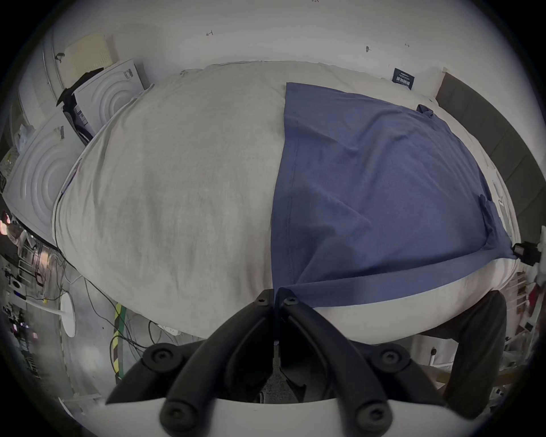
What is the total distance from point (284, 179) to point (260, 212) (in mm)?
55

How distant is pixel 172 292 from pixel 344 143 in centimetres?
31.2

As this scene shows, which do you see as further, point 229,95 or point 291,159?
point 229,95

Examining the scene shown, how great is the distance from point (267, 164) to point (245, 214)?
0.236 ft

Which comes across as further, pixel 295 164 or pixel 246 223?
pixel 295 164

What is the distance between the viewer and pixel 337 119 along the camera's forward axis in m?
0.241

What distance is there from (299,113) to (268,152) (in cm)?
11.8

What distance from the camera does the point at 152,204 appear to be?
17.9cm

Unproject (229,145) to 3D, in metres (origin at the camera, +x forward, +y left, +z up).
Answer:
(0.216, 0.065, 0.108)

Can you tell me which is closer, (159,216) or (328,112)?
(159,216)

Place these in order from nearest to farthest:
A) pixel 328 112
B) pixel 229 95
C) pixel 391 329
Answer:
pixel 391 329
pixel 328 112
pixel 229 95

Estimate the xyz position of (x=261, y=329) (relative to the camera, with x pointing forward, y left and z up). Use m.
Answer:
(0.077, 0.007, -0.062)

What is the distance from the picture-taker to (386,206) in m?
0.187

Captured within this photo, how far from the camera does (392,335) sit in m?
0.129

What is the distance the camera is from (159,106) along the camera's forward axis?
34.0cm

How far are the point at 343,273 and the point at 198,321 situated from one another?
0.162m

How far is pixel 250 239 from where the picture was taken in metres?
0.162

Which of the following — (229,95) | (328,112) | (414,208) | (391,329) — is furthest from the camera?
(229,95)

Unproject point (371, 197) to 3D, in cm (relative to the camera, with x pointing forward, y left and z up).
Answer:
(19.1, -13.1, 2.9)

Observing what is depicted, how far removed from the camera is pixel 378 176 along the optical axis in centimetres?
20.2

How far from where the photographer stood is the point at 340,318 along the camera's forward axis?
0.140 metres

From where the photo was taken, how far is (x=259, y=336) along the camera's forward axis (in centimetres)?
7.5

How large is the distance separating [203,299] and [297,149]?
8.73 inches
